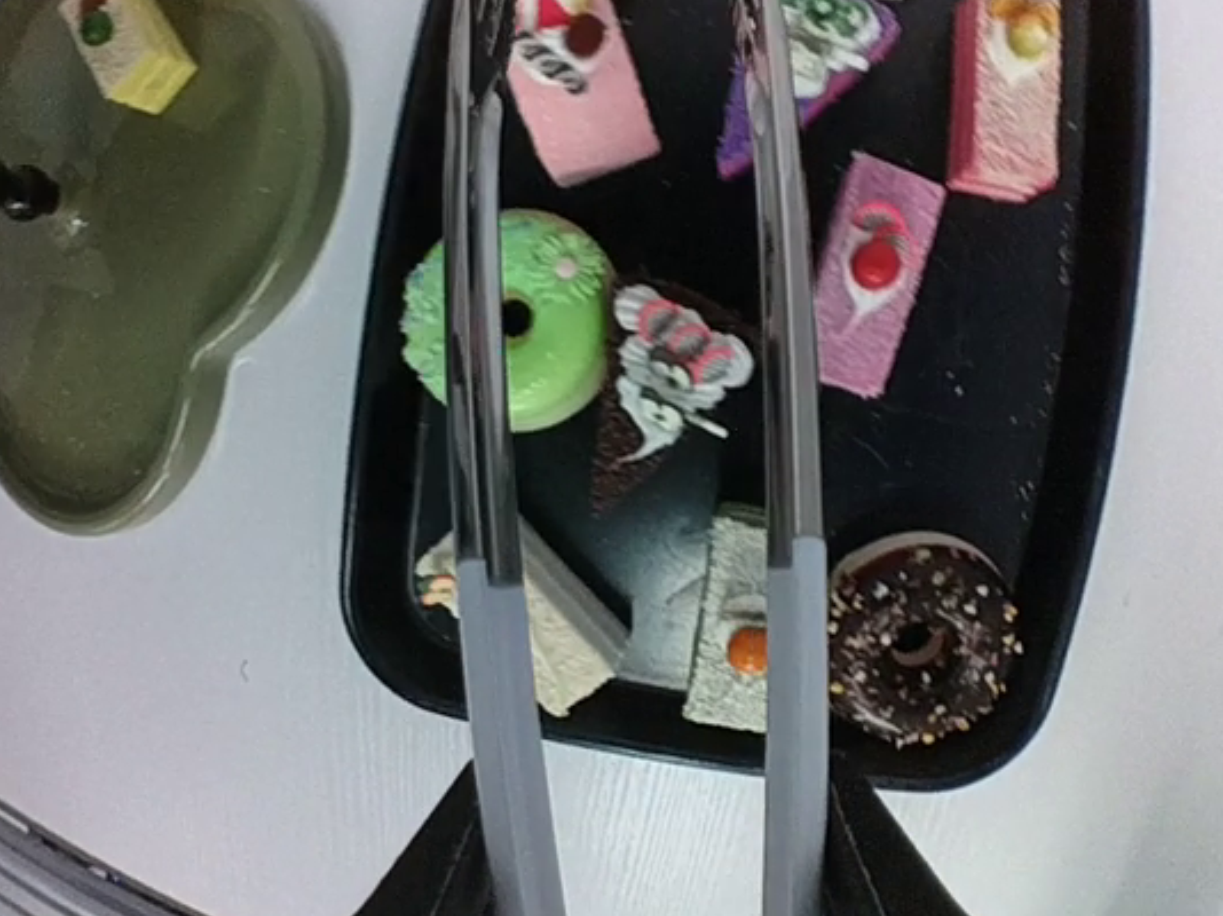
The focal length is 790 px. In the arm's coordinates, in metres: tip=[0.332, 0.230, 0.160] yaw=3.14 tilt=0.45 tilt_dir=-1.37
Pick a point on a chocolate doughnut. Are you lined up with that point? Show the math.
Chocolate doughnut: pixel (921, 640)
Spot straight below the gripper: (703, 561)
Gap right in the picture ≈ 0.070 m
Gap up in the picture ≈ -0.034 m
Picture right, in the arm's axes = (cos(yaw), sin(yaw)) = (cos(3.14), sin(3.14)) = (-1.000, 0.002)
Picture up, in the arm's axes = (-sin(yaw), cos(yaw)) = (-0.002, -1.000)
Move = gap right · picture right + gap up · picture up = 0.070 · (-1.000, 0.002) + (-0.034) · (-0.002, -1.000) = (-0.070, 0.034) m
Target = tip + move = (0.332, 0.230) + (-0.070, 0.034) = (0.262, 0.264) m
Distance to move = √((-0.070)² + 0.034²) = 0.078 m
Lined up (within 0.02 m)? 0.078 ≥ 0.02, so no
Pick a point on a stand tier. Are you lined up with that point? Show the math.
Stand tier: pixel (154, 278)
Spot straight below the gripper: (703, 561)
Gap right in the picture ≈ -0.217 m
Gap up in the picture ≈ 0.097 m
Picture right, in the arm's axes = (cos(yaw), sin(yaw)) = (cos(3.14), sin(3.14)) = (-1.000, 0.002)
Picture up, in the arm's axes = (-sin(yaw), cos(yaw)) = (-0.002, -1.000)
Move = gap right · picture right + gap up · picture up = -0.217 · (-1.000, 0.002) + 0.097 · (-0.002, -1.000) = (0.217, -0.097) m
Target = tip + move = (0.332, 0.230) + (0.217, -0.097) = (0.549, 0.133) m
Distance to move = √(0.217² + (-0.097)²) = 0.238 m
Lined up (within 0.02 m)? 0.238 ≥ 0.02, so no
